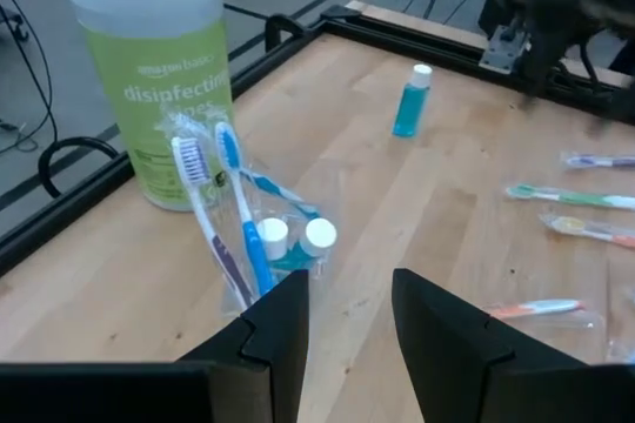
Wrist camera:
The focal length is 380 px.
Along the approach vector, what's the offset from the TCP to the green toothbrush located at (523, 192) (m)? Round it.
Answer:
approx. 0.33 meters
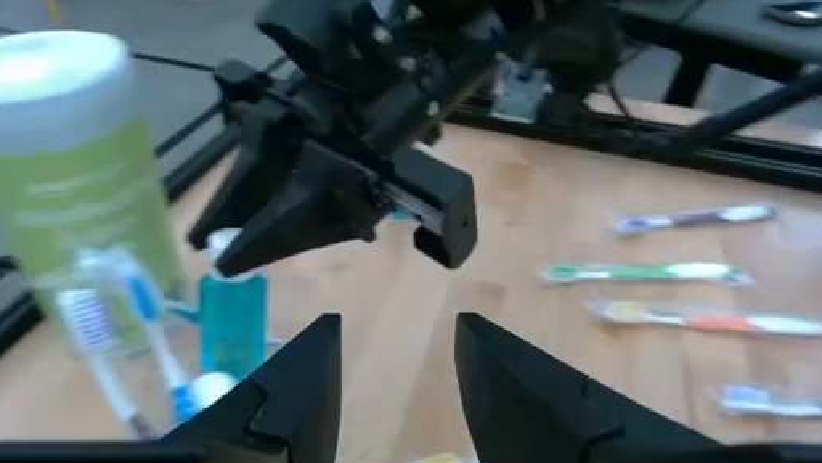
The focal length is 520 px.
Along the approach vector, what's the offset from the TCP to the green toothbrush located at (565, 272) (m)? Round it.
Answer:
approx. 0.34 meters
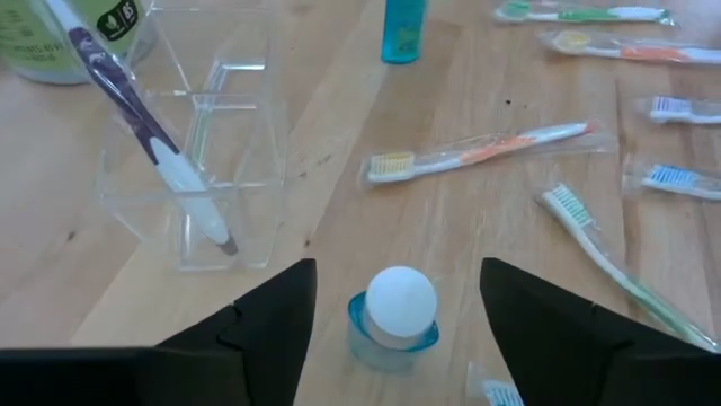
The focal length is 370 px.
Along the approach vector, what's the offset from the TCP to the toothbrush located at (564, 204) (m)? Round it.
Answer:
approx. 0.12 meters
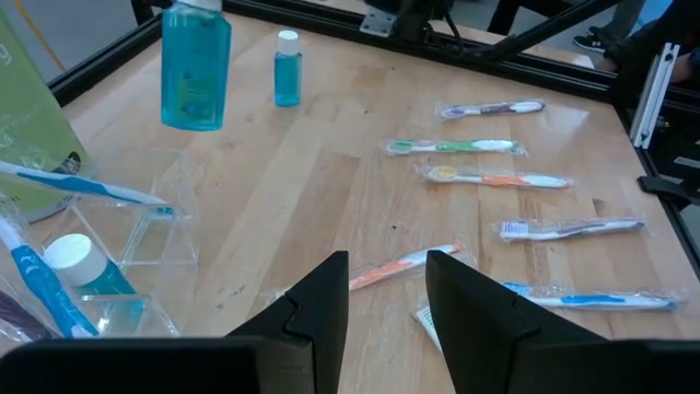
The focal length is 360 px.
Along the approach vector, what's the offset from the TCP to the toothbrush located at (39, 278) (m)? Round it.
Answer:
approx. 0.05 meters
